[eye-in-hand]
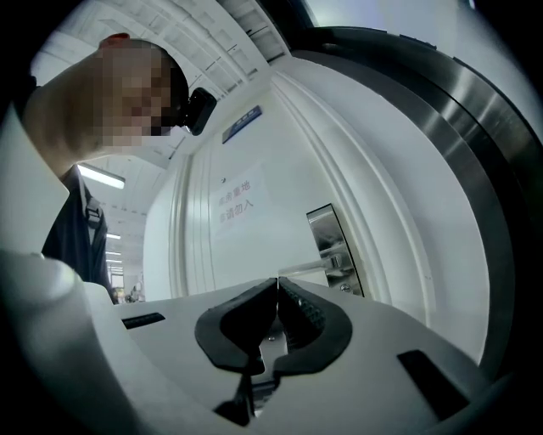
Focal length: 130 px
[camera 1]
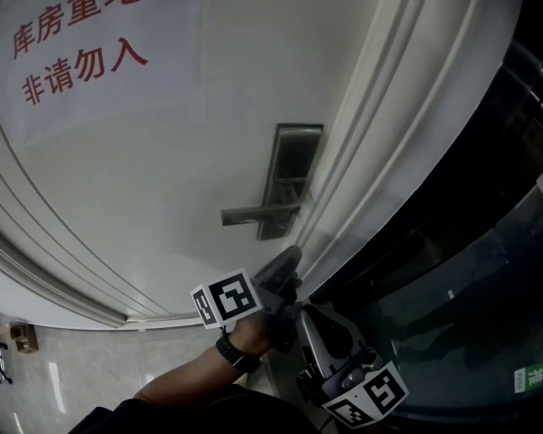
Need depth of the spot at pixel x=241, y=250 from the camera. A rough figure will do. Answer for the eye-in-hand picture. approx. 0.41 metres
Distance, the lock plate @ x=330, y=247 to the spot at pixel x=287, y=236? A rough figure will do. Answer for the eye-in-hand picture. approx. 0.12 metres
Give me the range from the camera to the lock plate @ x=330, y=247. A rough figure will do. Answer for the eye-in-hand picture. approx. 0.27 metres
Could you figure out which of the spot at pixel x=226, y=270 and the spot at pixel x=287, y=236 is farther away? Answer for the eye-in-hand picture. the spot at pixel x=226, y=270
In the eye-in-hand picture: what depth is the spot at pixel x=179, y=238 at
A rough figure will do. approx. 0.64 metres
